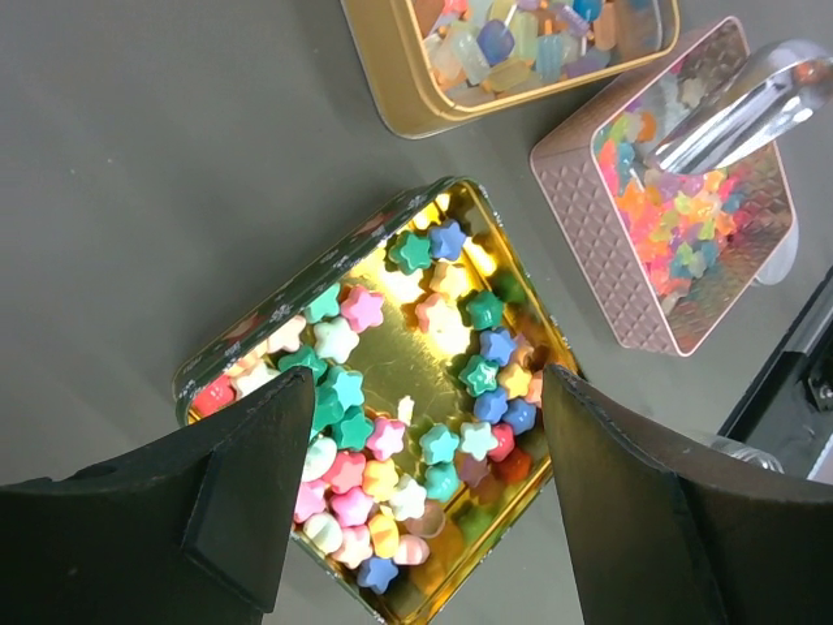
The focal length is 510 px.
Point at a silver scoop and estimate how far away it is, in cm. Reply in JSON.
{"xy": [782, 83], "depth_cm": 31.2}
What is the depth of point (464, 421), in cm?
31.0
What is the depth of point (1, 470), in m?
0.207
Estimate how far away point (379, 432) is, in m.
0.269
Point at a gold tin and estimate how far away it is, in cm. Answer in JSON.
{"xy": [414, 110], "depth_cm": 24.8}
